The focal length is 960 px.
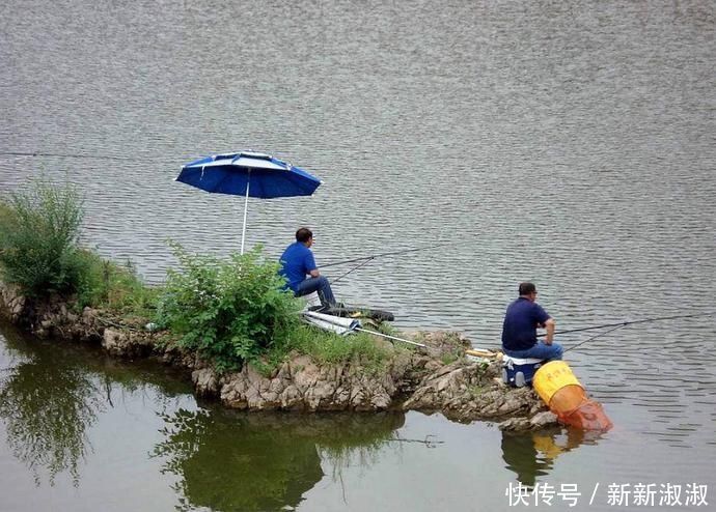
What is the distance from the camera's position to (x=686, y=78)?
4191 centimetres

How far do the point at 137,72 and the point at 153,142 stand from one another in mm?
12189

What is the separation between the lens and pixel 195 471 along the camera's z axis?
12875mm

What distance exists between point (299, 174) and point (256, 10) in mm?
40020

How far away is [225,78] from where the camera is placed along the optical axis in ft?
142

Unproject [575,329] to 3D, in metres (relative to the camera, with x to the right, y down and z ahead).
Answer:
(4.11, 1.38, 18.17)

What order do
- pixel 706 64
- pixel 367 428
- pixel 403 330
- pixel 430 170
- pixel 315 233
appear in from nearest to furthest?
1. pixel 367 428
2. pixel 403 330
3. pixel 315 233
4. pixel 430 170
5. pixel 706 64

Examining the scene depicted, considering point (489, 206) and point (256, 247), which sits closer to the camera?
point (256, 247)

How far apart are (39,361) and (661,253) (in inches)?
563

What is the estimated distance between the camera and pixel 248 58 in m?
46.7

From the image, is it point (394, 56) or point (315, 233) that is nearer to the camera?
point (315, 233)

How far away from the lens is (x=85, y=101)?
38875mm

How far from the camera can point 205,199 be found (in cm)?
2641

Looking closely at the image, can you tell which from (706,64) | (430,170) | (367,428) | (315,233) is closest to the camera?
(367,428)

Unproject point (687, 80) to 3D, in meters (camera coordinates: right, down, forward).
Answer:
(14.25, -7.61, 41.59)

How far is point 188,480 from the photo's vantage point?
1260 centimetres

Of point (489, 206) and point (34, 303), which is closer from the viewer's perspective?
point (34, 303)

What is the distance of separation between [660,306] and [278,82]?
88.3 feet

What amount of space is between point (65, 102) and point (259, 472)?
1149 inches

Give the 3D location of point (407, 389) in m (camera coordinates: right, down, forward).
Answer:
(0.78, 2.12, 15.26)

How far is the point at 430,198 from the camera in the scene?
27469 mm

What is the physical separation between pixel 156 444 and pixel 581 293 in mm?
10071

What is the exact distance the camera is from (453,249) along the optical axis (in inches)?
905
